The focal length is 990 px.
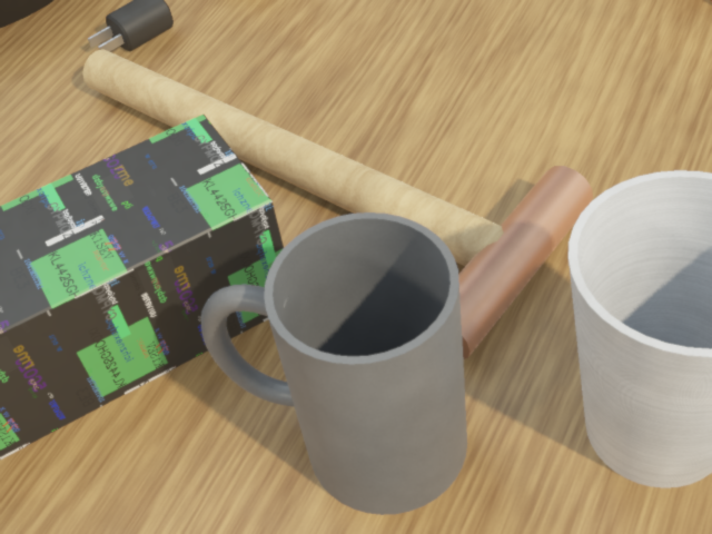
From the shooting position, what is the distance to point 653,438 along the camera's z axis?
0.361 meters

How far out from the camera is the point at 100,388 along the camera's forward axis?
1.453 feet

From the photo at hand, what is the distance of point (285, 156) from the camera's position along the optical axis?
514 mm

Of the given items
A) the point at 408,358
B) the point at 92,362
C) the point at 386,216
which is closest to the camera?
the point at 408,358

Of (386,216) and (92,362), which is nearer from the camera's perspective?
(386,216)

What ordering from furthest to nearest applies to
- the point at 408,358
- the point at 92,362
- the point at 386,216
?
the point at 92,362 > the point at 386,216 > the point at 408,358

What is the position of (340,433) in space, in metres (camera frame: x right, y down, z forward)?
(-0.005, 0.060, 0.358)

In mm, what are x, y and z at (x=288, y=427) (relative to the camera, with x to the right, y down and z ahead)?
(-29, 70, 433)

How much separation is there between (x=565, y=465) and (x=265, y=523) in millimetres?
126

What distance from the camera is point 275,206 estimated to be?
524mm

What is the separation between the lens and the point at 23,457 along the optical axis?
438 millimetres

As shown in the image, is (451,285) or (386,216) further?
(386,216)

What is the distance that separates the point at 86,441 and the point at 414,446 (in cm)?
16.1

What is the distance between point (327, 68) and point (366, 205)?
0.139m

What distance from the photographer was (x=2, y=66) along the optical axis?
24.97 inches

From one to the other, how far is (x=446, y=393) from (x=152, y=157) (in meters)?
0.182

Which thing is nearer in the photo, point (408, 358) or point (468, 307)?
point (408, 358)

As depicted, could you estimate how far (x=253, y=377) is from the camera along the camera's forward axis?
0.409 metres

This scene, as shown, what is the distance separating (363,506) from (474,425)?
0.061 m

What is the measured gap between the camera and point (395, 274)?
1.260 ft

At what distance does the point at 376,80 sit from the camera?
58.2cm

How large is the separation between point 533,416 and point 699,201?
0.386ft

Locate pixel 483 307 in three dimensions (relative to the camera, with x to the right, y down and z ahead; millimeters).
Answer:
(56, 18, 436)
